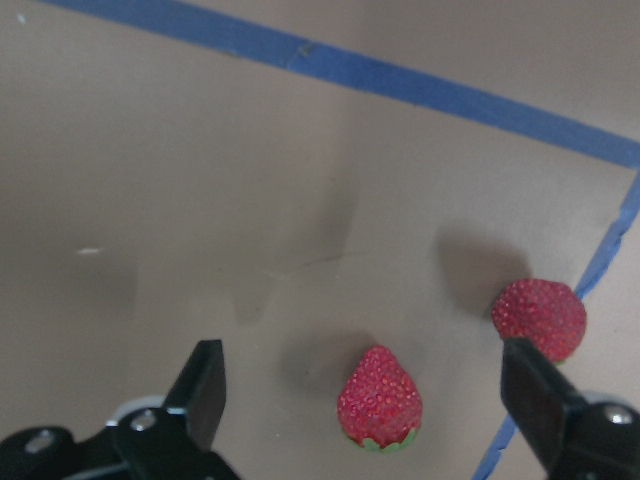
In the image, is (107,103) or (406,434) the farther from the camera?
(406,434)

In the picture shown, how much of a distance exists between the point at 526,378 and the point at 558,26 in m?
0.109

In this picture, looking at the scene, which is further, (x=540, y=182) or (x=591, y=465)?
(x=540, y=182)

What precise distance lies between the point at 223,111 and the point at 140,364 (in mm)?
94

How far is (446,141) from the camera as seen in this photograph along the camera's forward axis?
15.6cm

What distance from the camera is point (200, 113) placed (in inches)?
5.38

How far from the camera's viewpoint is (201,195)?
0.146 meters

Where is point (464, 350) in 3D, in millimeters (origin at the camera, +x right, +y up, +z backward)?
(57, -47, -195)

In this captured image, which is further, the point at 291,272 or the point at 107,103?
the point at 291,272

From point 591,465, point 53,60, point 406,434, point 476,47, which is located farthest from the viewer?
point 406,434

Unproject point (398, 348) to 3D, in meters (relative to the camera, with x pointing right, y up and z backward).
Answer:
(0.028, -0.044, -0.187)

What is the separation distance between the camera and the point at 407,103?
0.485 ft

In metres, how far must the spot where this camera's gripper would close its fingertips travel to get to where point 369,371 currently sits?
0.018

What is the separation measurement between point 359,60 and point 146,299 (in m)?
0.103

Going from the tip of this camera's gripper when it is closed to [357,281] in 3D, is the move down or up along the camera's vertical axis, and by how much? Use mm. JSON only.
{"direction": "up", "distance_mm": 23}

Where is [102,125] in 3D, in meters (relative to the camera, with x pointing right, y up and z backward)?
(-0.064, 0.032, -0.133)

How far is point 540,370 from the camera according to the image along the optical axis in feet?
0.401

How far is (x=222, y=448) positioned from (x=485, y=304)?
0.121m

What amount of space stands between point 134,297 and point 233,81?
78 mm

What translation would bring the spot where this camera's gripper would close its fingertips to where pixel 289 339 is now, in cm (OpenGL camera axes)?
(-2.6, 0.1, -1.6)

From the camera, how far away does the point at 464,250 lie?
0.574 feet

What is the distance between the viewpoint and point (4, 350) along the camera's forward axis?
0.154 meters

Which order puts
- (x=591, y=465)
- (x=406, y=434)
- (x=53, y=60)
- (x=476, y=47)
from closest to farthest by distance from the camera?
(x=591, y=465) → (x=53, y=60) → (x=476, y=47) → (x=406, y=434)

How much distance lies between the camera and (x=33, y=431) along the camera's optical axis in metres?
0.095

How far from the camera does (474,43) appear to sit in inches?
5.69

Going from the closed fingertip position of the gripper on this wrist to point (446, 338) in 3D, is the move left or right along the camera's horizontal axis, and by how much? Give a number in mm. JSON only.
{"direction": "right", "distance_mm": 37}

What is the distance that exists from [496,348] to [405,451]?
64 millimetres
